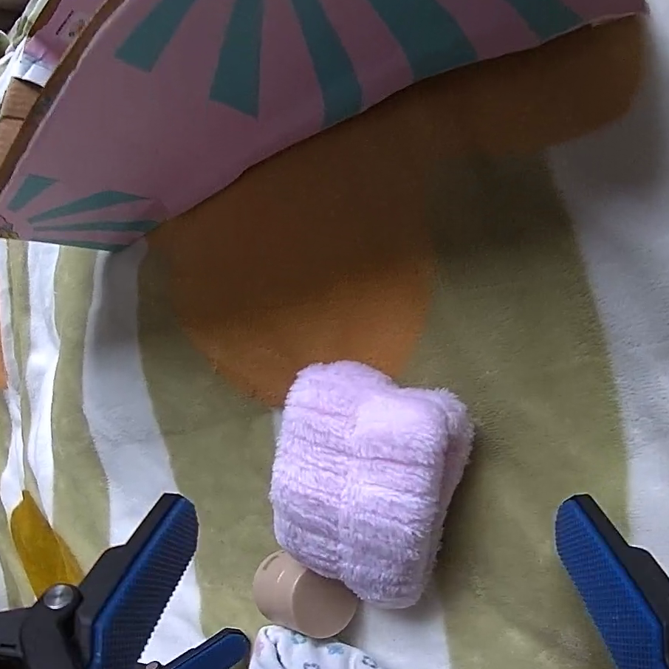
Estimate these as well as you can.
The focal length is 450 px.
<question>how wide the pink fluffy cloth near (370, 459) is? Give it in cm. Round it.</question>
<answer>It measures about 5 centimeters.</answer>
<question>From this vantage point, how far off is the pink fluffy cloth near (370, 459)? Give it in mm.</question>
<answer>111 millimeters from the camera.</answer>
